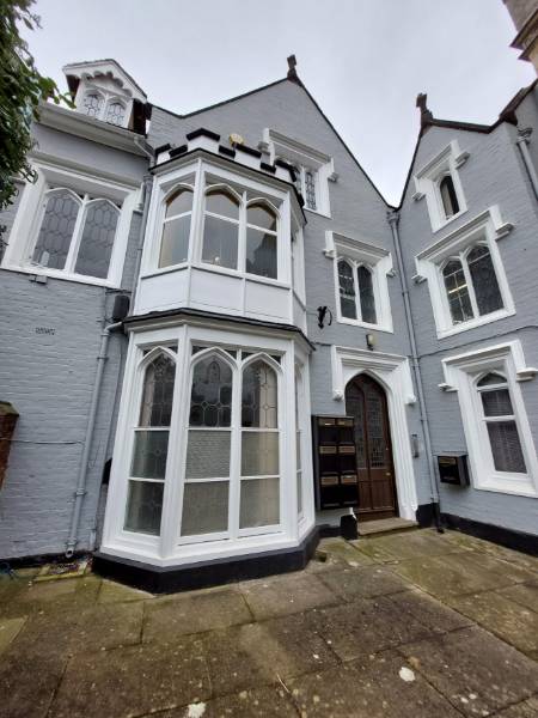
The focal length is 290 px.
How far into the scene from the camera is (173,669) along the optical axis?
97.9 inches

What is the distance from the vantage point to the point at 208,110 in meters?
7.34

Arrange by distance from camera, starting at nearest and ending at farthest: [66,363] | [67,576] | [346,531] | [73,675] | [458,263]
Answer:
[73,675] < [67,576] < [66,363] < [346,531] < [458,263]

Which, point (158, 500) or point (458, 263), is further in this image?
point (458, 263)

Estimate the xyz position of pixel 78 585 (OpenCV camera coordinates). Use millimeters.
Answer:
(-2489, 2957, 3773)

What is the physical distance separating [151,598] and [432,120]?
12.2 m

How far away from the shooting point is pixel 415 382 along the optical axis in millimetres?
7383

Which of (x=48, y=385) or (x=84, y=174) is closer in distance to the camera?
(x=48, y=385)

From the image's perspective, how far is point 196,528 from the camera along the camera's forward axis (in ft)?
13.5

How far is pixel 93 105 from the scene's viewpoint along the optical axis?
659 cm

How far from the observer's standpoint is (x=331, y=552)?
4988 millimetres

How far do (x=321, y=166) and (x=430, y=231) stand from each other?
150 inches

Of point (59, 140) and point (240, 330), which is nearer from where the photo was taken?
point (240, 330)

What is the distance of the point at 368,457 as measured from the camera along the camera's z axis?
6.72 metres

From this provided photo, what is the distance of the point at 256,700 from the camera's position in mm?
2227

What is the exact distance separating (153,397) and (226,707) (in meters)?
3.55

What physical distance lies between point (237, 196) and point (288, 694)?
22.7 feet

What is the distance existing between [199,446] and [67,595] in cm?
228

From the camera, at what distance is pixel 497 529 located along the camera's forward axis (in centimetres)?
542

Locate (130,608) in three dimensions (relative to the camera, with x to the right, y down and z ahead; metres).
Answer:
(-1.59, 2.87, 3.33)

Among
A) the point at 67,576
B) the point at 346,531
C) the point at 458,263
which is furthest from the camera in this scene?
the point at 458,263

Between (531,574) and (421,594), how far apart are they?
2.01 meters

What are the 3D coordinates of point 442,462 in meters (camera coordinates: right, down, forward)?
(3.84, 2.28, 6.39)
